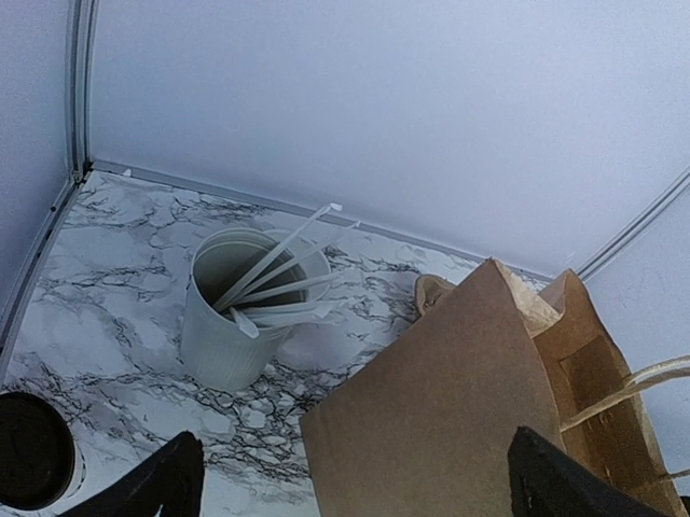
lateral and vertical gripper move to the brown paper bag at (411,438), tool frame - right by 3.7cm, then down by 10.4cm
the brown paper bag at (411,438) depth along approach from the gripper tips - 8.6cm
